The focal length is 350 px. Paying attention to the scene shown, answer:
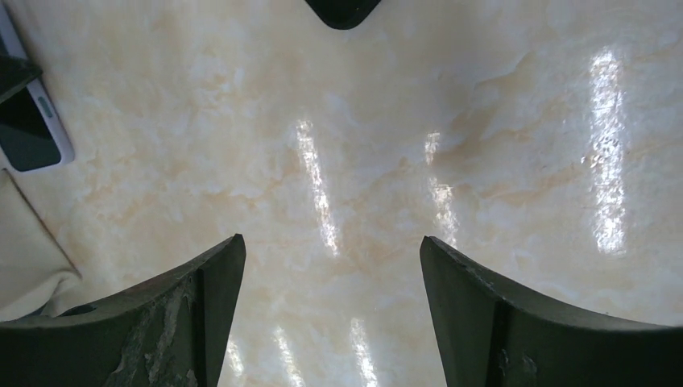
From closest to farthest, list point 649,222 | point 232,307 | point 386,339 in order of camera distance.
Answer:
1. point 232,307
2. point 649,222
3. point 386,339

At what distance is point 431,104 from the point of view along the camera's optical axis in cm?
18.9

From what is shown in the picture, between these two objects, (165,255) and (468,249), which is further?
(165,255)

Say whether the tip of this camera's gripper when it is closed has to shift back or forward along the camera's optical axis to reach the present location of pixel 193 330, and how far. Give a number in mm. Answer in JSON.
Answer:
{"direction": "back", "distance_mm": 53}

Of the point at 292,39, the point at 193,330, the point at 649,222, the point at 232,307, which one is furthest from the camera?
the point at 292,39

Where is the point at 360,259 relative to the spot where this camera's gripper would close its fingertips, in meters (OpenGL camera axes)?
(0.017, -0.024, -0.094)

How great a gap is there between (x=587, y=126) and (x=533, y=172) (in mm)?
32

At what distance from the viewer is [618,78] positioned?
0.15m

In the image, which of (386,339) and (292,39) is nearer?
(292,39)

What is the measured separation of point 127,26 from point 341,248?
0.23m

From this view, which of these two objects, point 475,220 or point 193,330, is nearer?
point 193,330

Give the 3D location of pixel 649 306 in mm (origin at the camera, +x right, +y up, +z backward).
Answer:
(161, -58, -180)

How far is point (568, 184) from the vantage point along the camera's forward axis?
0.18 metres

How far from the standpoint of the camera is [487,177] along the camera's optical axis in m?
0.19

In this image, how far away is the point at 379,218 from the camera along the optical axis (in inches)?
8.90

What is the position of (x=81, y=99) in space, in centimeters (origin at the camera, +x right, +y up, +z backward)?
(-22.9, 8.5, -30.3)

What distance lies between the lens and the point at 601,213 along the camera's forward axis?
6.87 inches

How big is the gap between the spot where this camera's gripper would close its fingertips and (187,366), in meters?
0.07

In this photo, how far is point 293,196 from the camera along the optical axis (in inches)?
9.73

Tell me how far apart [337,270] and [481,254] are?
100 mm

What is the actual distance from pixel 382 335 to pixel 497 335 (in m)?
0.19

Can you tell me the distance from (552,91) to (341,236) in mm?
150

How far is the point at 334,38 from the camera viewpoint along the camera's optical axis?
198mm

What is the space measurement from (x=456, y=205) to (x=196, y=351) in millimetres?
156

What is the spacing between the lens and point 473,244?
20.7 centimetres

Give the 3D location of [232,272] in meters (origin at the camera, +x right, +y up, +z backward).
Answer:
(-0.041, -0.029, -0.131)

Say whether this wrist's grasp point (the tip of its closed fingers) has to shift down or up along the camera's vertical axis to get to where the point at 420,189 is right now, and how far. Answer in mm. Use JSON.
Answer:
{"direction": "up", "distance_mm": 24}
